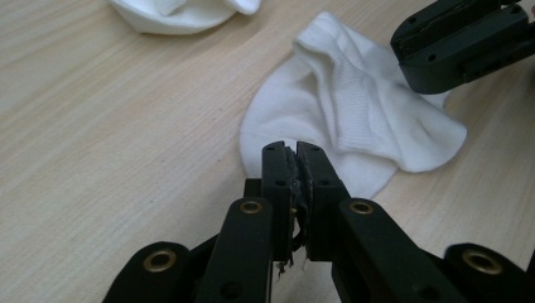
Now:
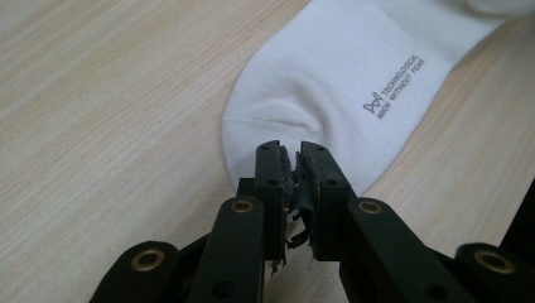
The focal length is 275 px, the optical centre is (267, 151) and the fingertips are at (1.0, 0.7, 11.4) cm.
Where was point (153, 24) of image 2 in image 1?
[148, 99]
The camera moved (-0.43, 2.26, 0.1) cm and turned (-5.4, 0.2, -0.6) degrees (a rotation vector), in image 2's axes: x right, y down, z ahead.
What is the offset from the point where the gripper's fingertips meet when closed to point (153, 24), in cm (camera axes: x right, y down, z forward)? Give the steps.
In image 1: (148, 99)
Lens distortion: small
Corrected for the turn = (148, 99) rotated by (5.4, -0.2, 0.6) degrees = (145, 70)
Shift in y = 70 − 24 = 46 px
Pixels from centre = 70 − 151 = -81 px
Depth = (focal length × move down − pixels from centre × move ahead) ÷ shift = (275 × 2.26 − (-81) × 0.1) ÷ 46 = (621.5 − (-8.1)) ÷ 46 = 629.6 ÷ 46 = 13.7 cm
Right of the camera = (x − centre x) × depth ÷ focal length = (153 − 267) × 13.7 ÷ 275 = -5.7 cm
Down from the camera = (y − centre y) × depth ÷ focal length = (24 − 151) × 13.7 ÷ 275 = -6.3 cm
Offset = (right, down, depth) − fingertips = (-5.7, -6.3, 13.7) − (1.0, 0.7, 11.4) = (-6.7, -7.0, 2.3) cm
Is that point where the fingertips would close? no
